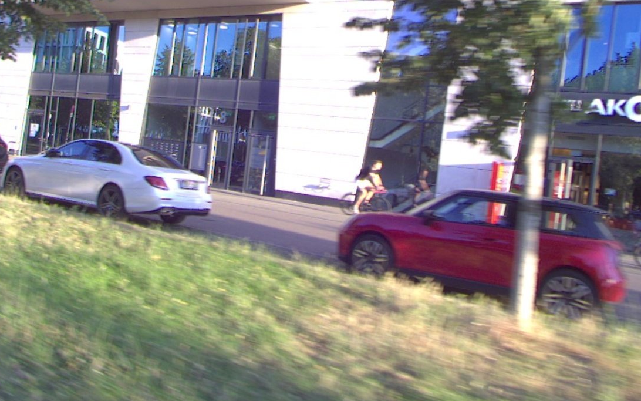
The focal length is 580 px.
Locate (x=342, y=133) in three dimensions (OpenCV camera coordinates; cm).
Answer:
(78, -234, 2094)

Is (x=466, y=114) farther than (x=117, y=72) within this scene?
No

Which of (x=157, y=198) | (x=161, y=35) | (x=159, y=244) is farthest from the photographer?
(x=161, y=35)

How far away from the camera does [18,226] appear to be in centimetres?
820

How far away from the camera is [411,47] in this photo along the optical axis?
237 inches

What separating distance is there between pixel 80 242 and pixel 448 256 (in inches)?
194

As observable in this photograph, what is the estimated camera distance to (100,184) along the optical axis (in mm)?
10552

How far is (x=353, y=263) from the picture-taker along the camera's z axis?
8203mm

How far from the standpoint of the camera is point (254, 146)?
23.9m

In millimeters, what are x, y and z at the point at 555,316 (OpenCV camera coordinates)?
(2759, 1306, 7019)

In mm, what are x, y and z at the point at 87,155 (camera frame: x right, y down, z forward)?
(-4499, -835, 10935)

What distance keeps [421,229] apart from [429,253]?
0.33m

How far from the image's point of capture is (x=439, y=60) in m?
6.04

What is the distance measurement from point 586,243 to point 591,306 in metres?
0.70

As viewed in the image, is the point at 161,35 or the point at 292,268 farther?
the point at 161,35

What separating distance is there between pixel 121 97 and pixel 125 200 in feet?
58.3

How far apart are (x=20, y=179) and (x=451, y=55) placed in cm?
954

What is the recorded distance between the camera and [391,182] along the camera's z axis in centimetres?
2355

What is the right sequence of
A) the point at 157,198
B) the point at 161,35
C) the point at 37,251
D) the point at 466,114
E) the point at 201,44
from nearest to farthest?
the point at 466,114, the point at 37,251, the point at 157,198, the point at 201,44, the point at 161,35

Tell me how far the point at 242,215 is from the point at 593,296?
10076 mm

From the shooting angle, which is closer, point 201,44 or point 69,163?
point 69,163

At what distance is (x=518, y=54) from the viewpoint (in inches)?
204

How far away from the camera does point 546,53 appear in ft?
17.4
